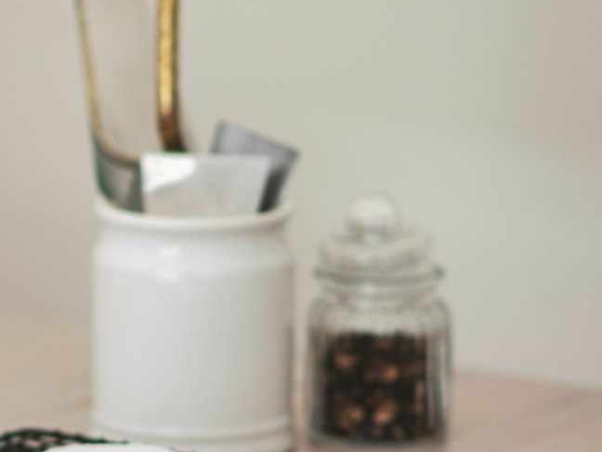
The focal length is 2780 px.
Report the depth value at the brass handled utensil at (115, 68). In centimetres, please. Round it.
173 centimetres.
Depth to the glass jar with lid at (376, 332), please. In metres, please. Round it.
1.70 metres.
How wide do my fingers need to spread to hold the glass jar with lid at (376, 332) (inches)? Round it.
3 inches.
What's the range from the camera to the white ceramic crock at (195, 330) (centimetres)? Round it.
165 centimetres.
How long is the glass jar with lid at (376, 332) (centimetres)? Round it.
15 centimetres.
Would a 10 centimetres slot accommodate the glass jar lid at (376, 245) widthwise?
Yes.
